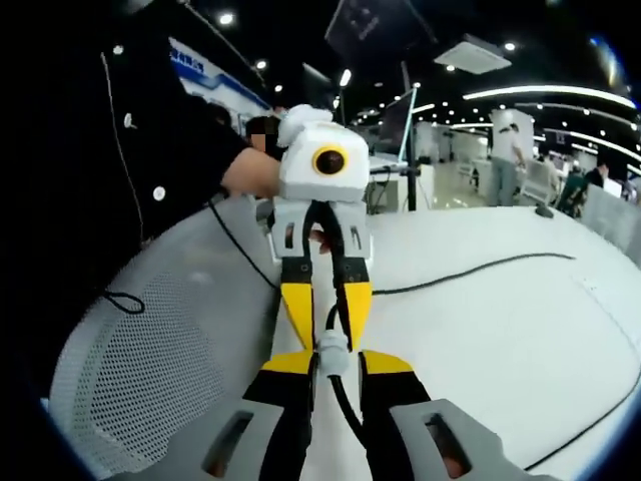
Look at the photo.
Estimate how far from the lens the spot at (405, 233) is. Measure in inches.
19.0
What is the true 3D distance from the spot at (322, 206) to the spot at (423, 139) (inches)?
216.0
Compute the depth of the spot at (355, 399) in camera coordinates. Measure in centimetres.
16.6
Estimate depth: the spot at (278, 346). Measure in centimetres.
23.7
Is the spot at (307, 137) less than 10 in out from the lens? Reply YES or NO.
YES
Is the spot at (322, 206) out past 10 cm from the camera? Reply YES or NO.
YES
